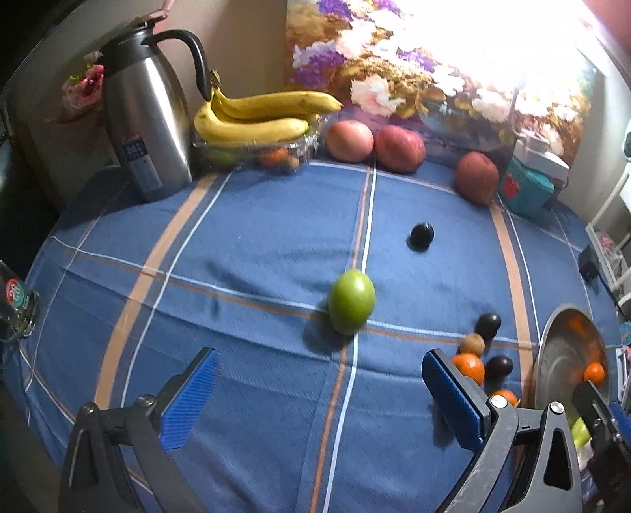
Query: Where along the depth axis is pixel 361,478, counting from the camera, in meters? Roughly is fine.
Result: 0.14
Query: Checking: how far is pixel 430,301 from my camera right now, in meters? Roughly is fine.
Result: 0.22
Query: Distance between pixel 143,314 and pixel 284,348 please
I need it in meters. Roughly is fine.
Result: 0.15
